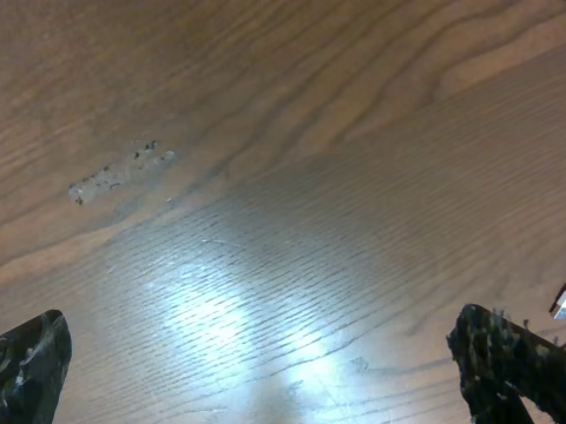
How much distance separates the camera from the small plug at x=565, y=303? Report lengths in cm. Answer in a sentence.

The small plug at x=565, y=303 appears at a camera distance of 33.3 cm.

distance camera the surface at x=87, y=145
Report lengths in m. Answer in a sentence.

In this image, the depth of the surface at x=87, y=145 is roughly 0.256 m.

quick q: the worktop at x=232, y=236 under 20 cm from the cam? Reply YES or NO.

NO

